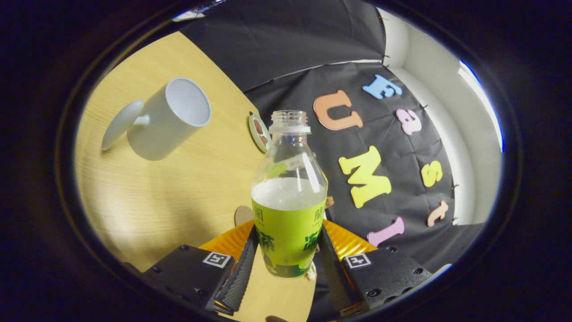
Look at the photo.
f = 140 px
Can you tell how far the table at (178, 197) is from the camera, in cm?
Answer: 16.2 cm
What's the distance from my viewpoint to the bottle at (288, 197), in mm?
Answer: 89 mm
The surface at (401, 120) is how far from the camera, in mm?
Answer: 735 mm
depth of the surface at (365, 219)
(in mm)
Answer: 684 mm
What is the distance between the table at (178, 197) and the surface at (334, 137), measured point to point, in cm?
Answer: 79.4 cm
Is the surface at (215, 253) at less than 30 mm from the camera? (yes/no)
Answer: No
